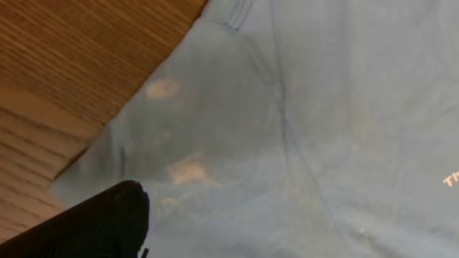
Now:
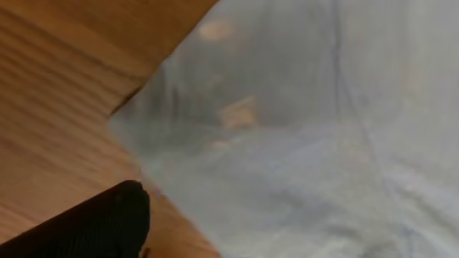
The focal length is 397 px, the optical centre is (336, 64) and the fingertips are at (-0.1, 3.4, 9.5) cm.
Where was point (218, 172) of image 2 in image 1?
[168, 229]
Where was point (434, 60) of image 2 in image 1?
[376, 105]
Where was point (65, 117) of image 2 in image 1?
[5, 185]
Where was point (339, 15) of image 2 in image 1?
[283, 69]
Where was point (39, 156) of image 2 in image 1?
out of view
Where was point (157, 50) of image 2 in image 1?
[104, 111]
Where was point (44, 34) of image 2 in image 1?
out of view
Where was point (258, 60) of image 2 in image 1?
[206, 115]
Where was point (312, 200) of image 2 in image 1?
[265, 249]
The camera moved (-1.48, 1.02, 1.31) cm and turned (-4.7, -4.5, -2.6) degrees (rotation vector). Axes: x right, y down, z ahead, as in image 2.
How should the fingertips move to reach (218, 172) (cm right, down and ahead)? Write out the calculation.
Same point in image 1: (168, 229)
Lens distortion: small, but the point shifts too little to triangulate reliably
Estimated depth ~ 24.7 cm
Right of the camera = (x - centre x) * depth / focal length = (218 - 336) * 24.7 / 397 = -7.3 cm
Down from the camera = (y - centre y) * depth / focal length = (172 - 64) * 24.7 / 397 = 6.7 cm
Offset = (right, down, depth) - fingertips = (-7.3, 6.7, 24.7) - (-0.1, 3.4, 9.5) = (-7.2, 3.3, 15.2) cm
Between the fingers? no
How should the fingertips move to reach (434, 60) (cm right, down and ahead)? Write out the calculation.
Same point in image 1: (376, 105)
Lens distortion: small
Corrected for the turn = (376, 105) rotated by (4.7, 4.5, 2.6) degrees = (406, 75)
Disparity in x = 406 - 434 = -28 px
Pixels from centre = 406 - 336 = 70 px
Depth = (focal length * move right - pixels from centre * move ahead) / disparity = (397 * (-1.48) - 70 * 1.31) / (-28) = (-587.56 - 91.7) / (-28) = -679.26 / (-28) = 24.3 cm
Right of the camera = (x - centre x) * depth / focal length = (434 - 336) * 24.3 / 397 = 6.0 cm
Down from the camera = (y - centre y) * depth / focal length = (60 - 64) * 24.3 / 397 = -0.2 cm
Offset = (right, down, depth) - fingertips = (6.0, -0.2, 24.3) - (-0.1, 3.4, 9.5) = (6.1, -3.6, 14.8) cm
Between the fingers? no
